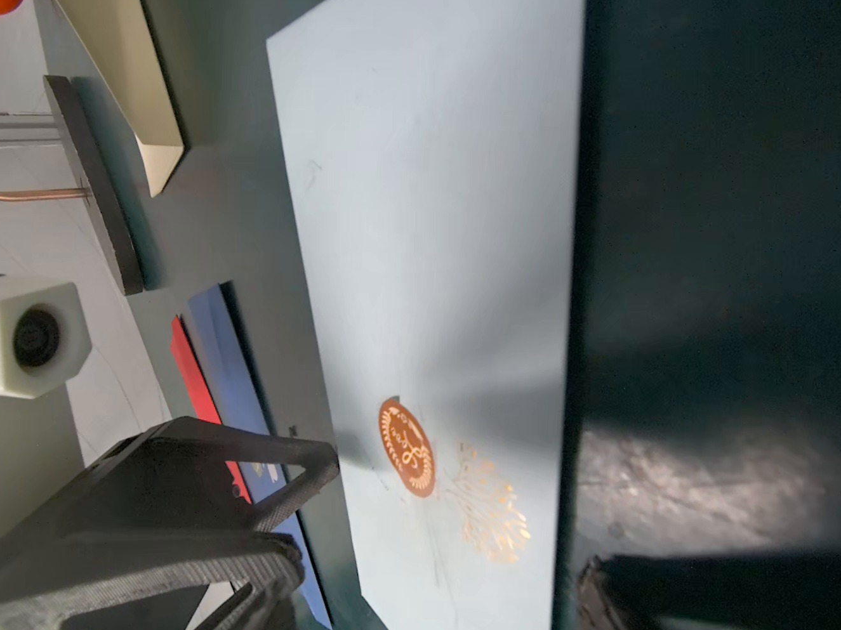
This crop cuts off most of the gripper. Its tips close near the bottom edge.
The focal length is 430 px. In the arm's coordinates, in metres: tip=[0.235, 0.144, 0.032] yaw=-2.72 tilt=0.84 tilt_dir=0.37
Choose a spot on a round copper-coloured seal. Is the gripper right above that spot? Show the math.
Round copper-coloured seal: at (402, 434)
Spot straight below the gripper: (506, 541)
Error right in the picture ≈ -0.043 m
Error up in the picture ≈ 0.009 m
Picture right, in the arm's axes = (cos(yaw), sin(yaw)) = (cos(-2.72), sin(-2.72)) = (-0.912, -0.409)
Picture up, in the arm's axes = (-sin(yaw), cos(yaw)) = (0.409, -0.912)
Move = error right × picture right + error up × picture up = -0.043 × (-0.912, -0.409) + 0.009 × (0.409, -0.912) = (0.043, 0.009) m
New position = tip + move = (0.235, 0.144) + (0.043, 0.009) = (0.278, 0.153) m
Distance to move = √(0.043² + 0.009²) = 0.044 m
Lined up (within 0.02 m)? 0.044 ≥ 0.02, so no
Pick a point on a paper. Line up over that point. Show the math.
Paper: at (427, 85)
Spot straight below the gripper: (506, 541)
Error right in the picture ≈ -0.030 m
Error up in the picture ≈ 0.098 m
Picture right, in the arm's axes = (cos(yaw), sin(yaw)) = (cos(-2.72), sin(-2.72)) = (-0.912, -0.409)
Picture up, in the arm's axes = (-sin(yaw), cos(yaw)) = (0.409, -0.912)
Move = error right × picture right + error up × picture up = -0.030 × (-0.912, -0.409) + 0.098 × (0.409, -0.912) = (0.067, -0.077) m
New position = tip + move = (0.235, 0.144) + (0.067, -0.077) = (0.302, 0.067) m
Distance to move = √(0.067² + (-0.077)²) = 0.102 m
Already lined up (within 0.02 m)? 0.102 ≥ 0.02, so no
